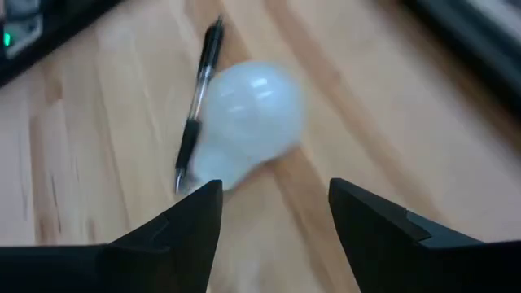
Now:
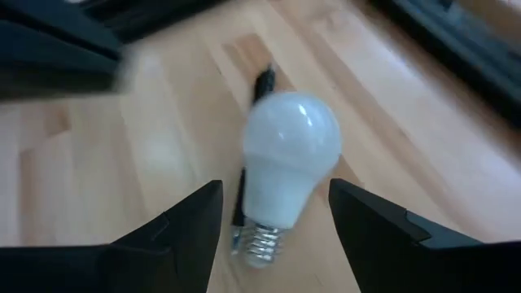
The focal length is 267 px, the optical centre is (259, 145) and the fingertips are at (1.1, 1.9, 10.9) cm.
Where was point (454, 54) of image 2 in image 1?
out of view
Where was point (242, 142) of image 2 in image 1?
[194, 101]
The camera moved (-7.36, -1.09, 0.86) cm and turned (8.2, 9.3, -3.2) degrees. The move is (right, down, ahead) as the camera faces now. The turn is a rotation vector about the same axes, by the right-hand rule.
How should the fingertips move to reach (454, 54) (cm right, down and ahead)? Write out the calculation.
Match in image 1: out of view, so can't triangulate
Depth by eye: about 18.8 cm
Right of the camera: about 14.0 cm
Down from the camera: about -6.5 cm
From the fingertips = (right, down, depth) - fingertips = (14.0, -6.5, 18.8) - (1.1, 1.9, 10.9) = (12.9, -8.4, 7.9) cm
If I closed now, would that point be between the fingertips? no
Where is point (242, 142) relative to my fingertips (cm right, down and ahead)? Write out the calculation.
Match in image 1: (194, 101)
Lens distortion: small
Corrected for the turn = (194, 101) rotated by (-8.2, -9.3, 3.2) degrees = (149, 133)
Disparity in x = 149 - 242 = -93 px
Pixels from centre = 149 - 259 = -110 px
Depth = (focal length * move right - pixels from centre * move ahead) / disparity = (267 * (-7.36) - (-110) * 0.86) / (-93) = (-1965.12 - (-94.6)) / (-93) = -1870.52 / (-93) = 20.1 cm
Right of the camera = (x - centre x) * depth / focal length = (242 - 259) * 20.1 / 267 = -1.3 cm
Down from the camera = (y - centre y) * depth / focal length = (142 - 145) * 20.1 / 267 = -0.2 cm
From the fingertips = (right, down, depth) - fingertips = (-1.3, -0.2, 20.1) - (1.1, 1.9, 10.9) = (-2.4, -2.1, 9.2) cm
If I closed now, would that point be between the fingertips? no
